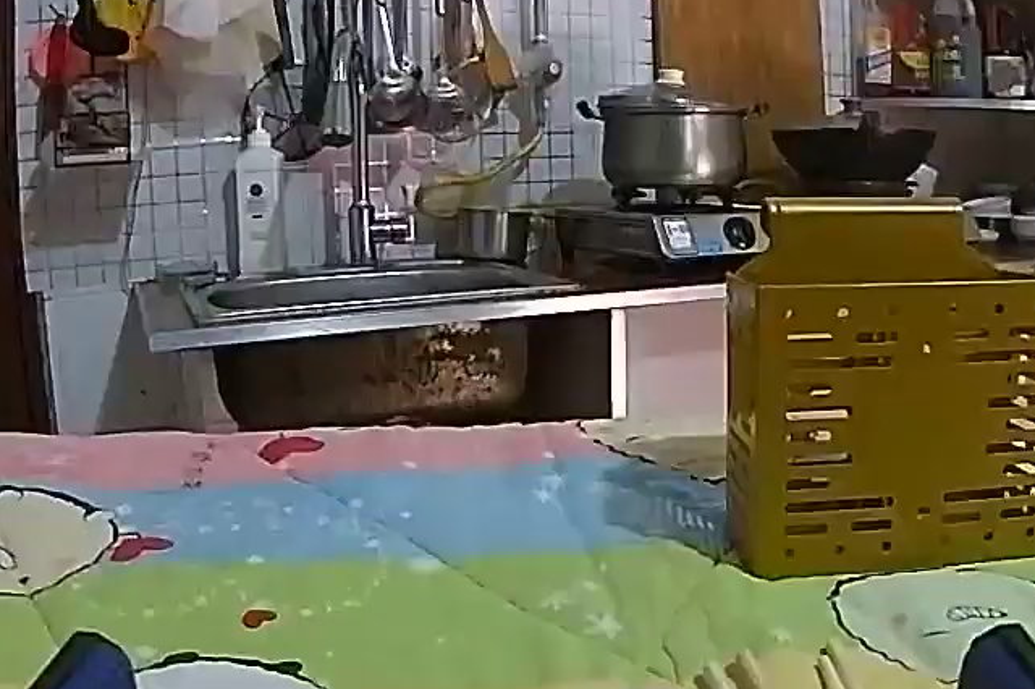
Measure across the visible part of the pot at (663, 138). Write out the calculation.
Real size ≈ 23.1 cm
Edge pixels: (604, 132), (745, 130)
Size in the image = √((745 − 604)² + (132 − 130)²) = 141 px
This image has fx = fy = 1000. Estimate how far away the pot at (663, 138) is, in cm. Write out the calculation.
Depth = focal length × real size ÷ size in the image = 1000 × 23.1 ÷ 141 = 163.8 cm
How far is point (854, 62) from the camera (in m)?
2.158
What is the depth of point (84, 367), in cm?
160.9
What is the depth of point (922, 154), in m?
1.739
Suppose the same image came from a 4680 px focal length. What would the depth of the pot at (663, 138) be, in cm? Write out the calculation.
Depth = focal length × real size ÷ size in the image = 4680 × 23.1 ÷ 141 = 766.7 cm
